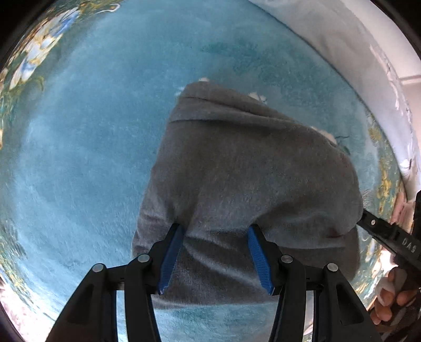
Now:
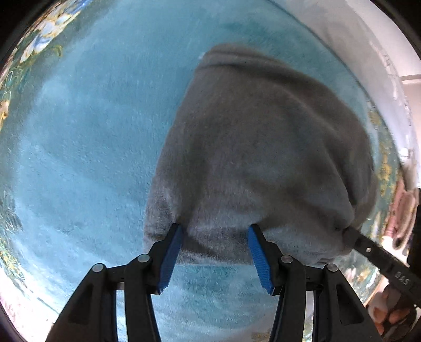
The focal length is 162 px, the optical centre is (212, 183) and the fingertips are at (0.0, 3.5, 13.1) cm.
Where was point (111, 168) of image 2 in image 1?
[98, 218]
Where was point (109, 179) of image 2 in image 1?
[98, 227]
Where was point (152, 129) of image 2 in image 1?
[131, 181]
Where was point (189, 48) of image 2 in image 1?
[166, 84]
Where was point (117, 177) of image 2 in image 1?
[104, 226]
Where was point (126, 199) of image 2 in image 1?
[115, 245]
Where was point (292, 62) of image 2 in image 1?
[284, 85]
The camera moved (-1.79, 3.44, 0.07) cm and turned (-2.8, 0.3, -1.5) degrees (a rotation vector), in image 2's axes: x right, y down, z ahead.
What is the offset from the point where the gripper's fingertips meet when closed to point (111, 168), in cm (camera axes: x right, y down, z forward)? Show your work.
Same point in image 1: (98, 218)
Lens distortion: too large to triangulate
Depth by eye ≈ 11.3 cm
Right of the camera ≈ -8.3 cm
Down from the camera ≈ -1.2 cm
From the fingertips = (right, down, depth) - fingertips = (-8.3, -1.2, 11.3) - (0.0, 3.5, 13.1) = (-8.3, -4.7, -1.8) cm
Would the fingertips close on that exact spot? no
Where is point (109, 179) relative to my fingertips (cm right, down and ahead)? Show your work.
Same point in image 1: (98, 227)
Lens distortion: too large to triangulate
Depth by eye ≈ 11.4 cm
Right of the camera ≈ -8.6 cm
Down from the camera ≈ -0.3 cm
From the fingertips = (right, down, depth) - fingertips = (-8.6, -0.3, 11.4) - (0.0, 3.5, 13.1) = (-8.6, -3.8, -1.7) cm
Would the fingertips close on that exact spot? no
